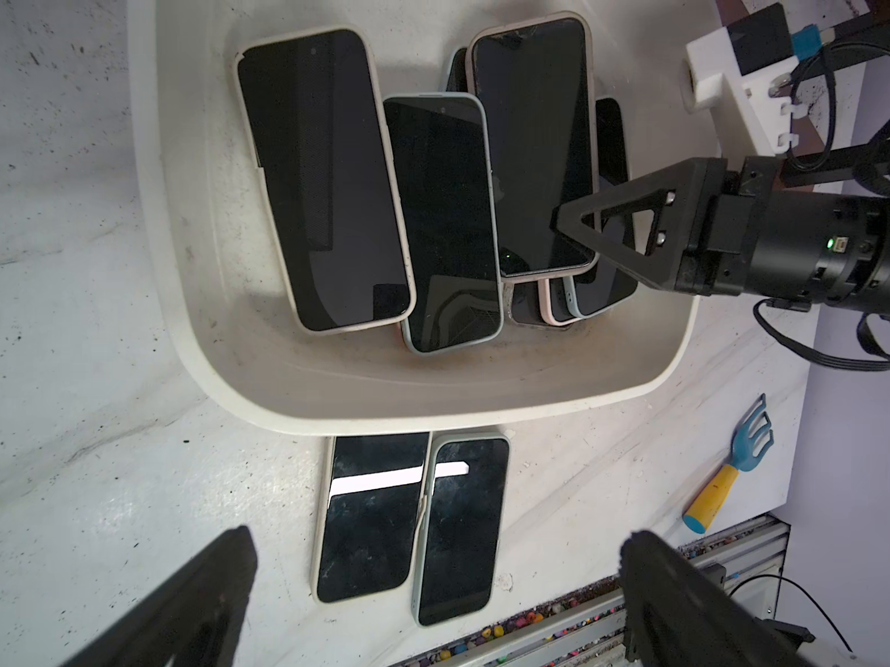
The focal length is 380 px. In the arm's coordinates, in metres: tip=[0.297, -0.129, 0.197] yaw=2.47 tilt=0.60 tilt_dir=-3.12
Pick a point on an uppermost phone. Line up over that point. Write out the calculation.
Uppermost phone: pixel (529, 60)
Spot straight below the gripper: (346, 427)
Offset right in the image ≈ 0.127 m
Offset up in the image ≈ 0.198 m
Image right, in the arm's axes = (cos(yaw), sin(yaw)) = (cos(2.47), sin(2.47)) = (-0.783, 0.622)
Image up, in the arm's axes = (-sin(yaw), cos(yaw)) = (-0.622, -0.783)
Move = offset right × image right + offset up × image up = 0.127 × (-0.783, 0.622) + 0.198 × (-0.622, -0.783) = (-0.223, -0.076) m
New position = tip + move = (0.297, -0.129) + (-0.223, -0.076) = (0.074, -0.205) m
Distance to move = √((-0.223)² + (-0.076)²) = 0.236 m
Lined up to begin with (within 0.02 m)? 0.236 ≥ 0.02, so no
